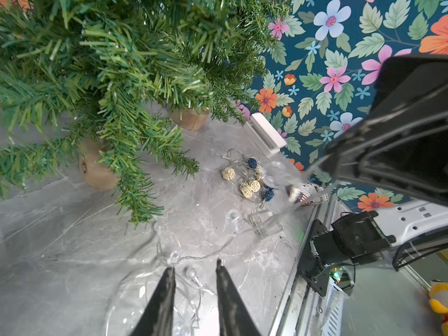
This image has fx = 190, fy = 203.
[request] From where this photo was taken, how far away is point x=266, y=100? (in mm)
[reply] 784 mm
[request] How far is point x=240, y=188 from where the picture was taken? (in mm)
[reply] 493 mm
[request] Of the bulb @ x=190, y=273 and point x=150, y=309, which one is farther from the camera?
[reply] the bulb @ x=190, y=273
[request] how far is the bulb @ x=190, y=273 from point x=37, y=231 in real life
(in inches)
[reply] 9.0 in
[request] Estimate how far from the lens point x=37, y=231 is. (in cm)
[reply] 21.9 cm
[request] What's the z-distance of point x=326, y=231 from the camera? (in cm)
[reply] 57.5 cm
